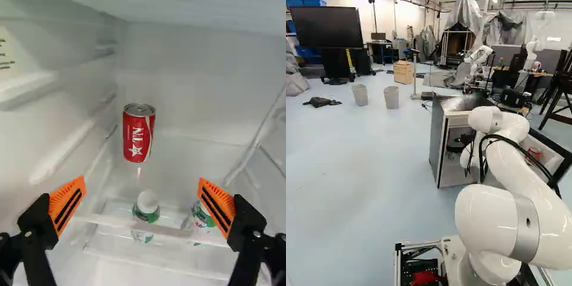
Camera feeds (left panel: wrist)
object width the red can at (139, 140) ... 5.4 cm
